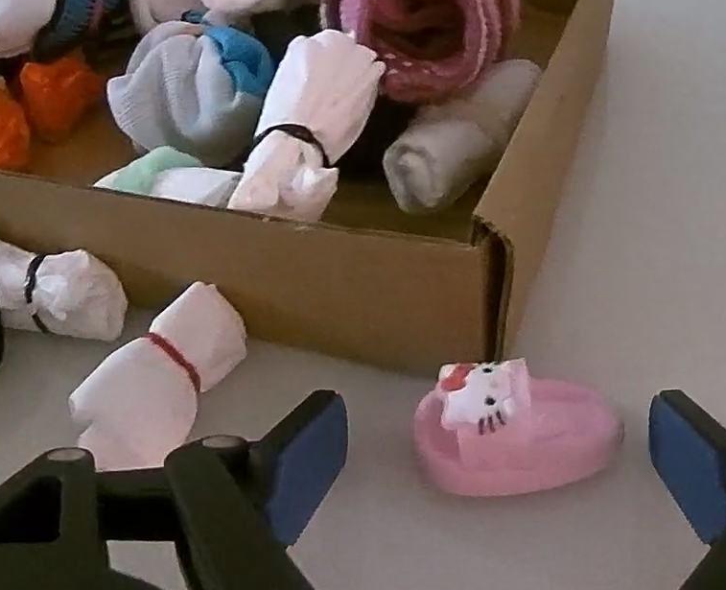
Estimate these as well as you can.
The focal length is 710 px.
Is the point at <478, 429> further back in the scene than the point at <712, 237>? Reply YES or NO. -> NO
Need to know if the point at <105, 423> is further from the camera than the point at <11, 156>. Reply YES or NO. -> NO
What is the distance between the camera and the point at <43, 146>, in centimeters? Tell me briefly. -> I'd estimate 28 centimetres.
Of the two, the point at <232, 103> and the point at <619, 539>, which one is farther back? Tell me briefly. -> The point at <232, 103> is the more distant one.
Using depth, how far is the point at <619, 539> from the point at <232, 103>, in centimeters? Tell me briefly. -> About 16 centimetres, straight-line.
